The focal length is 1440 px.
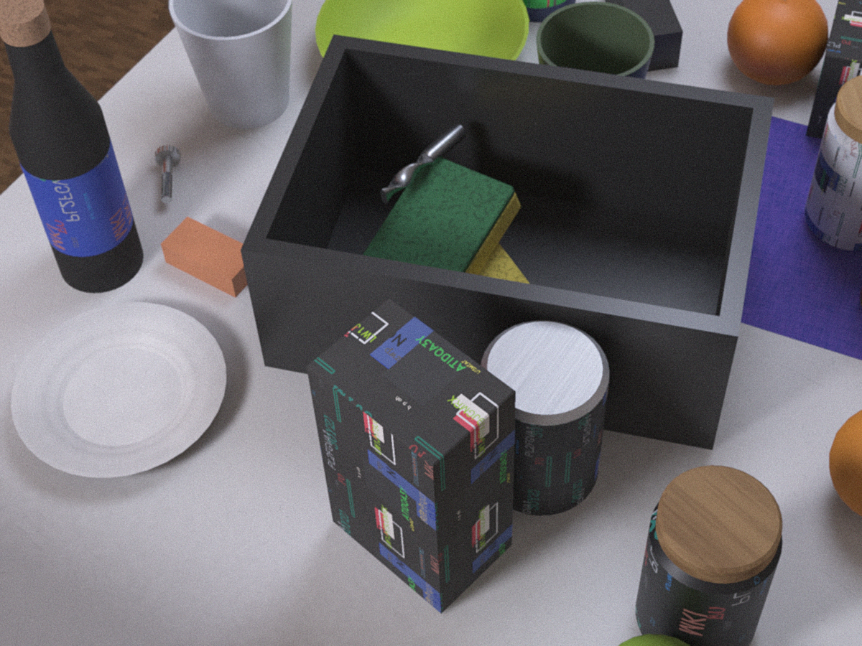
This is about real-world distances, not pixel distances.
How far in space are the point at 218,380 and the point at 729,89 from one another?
46.4 centimetres

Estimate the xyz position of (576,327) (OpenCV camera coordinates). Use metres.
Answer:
(0.085, 0.003, 0.848)

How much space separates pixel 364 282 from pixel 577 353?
137 mm

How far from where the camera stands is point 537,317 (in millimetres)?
854

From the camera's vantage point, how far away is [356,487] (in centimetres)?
82.4

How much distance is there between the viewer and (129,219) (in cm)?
99.1

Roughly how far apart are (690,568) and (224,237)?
432 millimetres

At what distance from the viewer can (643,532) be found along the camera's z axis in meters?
0.883

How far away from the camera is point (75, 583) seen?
34.40 inches

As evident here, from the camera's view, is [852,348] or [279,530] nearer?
[279,530]

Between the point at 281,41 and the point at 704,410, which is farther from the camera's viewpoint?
the point at 281,41

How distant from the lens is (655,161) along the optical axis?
0.994 meters

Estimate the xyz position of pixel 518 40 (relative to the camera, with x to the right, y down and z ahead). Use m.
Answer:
(0.068, -0.220, 1.122)

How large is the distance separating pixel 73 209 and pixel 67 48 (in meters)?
1.570

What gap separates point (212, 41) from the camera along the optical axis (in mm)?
1023

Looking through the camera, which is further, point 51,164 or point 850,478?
point 51,164

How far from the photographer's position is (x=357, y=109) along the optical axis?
1.026 m
